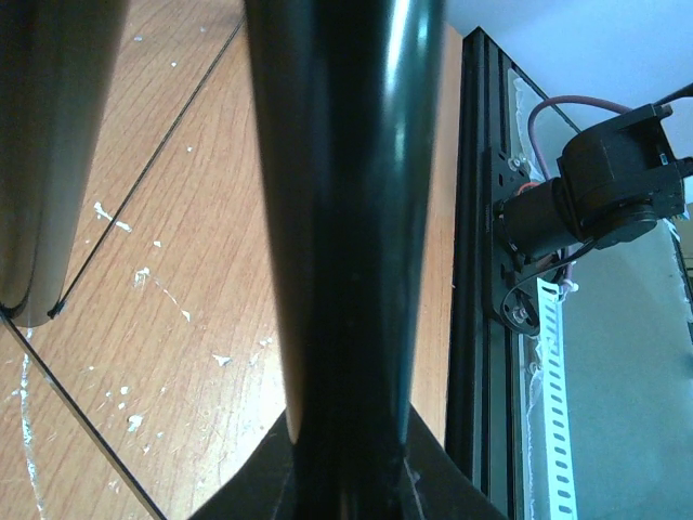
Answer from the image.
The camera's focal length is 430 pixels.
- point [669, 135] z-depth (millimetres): 295
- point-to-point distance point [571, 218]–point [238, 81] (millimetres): 282
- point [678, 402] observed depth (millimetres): 541
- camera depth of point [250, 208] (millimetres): 261
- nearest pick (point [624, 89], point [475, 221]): point [475, 221]
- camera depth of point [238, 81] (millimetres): 288
